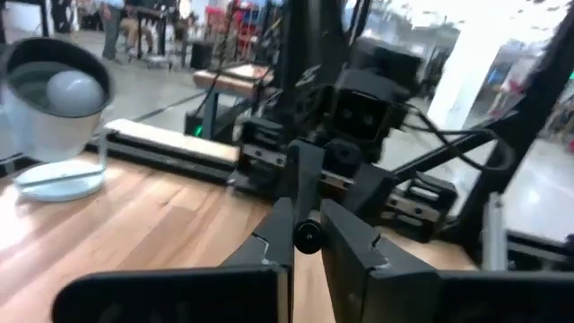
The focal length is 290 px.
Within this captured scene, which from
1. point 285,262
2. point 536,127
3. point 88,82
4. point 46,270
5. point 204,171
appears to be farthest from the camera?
point 204,171

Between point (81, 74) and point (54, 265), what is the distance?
232mm

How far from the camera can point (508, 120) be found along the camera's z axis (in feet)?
1.394

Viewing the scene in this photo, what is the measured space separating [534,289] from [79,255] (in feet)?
1.351

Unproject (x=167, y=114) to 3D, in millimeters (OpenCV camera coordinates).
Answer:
(-1343, -544, 3194)

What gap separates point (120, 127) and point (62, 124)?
334 millimetres

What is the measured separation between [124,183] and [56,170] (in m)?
0.093

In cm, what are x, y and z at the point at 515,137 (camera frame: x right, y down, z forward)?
(33.4, -3.8, 42.4)

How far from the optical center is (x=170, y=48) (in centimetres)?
399.3

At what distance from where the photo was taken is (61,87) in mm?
344

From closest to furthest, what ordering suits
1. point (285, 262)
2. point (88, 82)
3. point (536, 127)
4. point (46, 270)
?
point (285, 262), point (46, 270), point (88, 82), point (536, 127)

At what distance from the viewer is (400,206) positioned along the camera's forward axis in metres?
0.238

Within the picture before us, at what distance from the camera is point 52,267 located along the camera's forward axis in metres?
0.308

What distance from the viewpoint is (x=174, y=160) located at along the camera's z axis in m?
0.565

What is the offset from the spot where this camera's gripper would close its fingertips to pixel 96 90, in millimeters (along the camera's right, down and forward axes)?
(-257, -113, 259)

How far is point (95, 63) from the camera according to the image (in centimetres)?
38.5

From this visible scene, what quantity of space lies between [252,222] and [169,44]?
4222 millimetres

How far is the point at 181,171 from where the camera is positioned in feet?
1.773

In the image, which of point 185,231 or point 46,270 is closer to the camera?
point 46,270

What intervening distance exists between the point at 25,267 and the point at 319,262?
0.337 metres

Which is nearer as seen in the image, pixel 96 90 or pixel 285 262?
pixel 285 262

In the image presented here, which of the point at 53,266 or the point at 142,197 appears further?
the point at 142,197

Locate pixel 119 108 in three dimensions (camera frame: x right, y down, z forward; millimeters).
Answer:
(-1823, -598, 3105)

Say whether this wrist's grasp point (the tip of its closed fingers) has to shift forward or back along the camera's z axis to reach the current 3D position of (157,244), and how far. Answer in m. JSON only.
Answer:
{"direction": "forward", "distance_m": 0.263}

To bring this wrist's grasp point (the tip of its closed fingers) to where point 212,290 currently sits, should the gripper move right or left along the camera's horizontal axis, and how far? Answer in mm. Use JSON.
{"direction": "left", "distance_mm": 19}

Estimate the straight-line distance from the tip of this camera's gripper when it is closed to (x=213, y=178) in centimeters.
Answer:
45.1

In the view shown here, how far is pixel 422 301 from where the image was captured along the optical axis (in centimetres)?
4.3
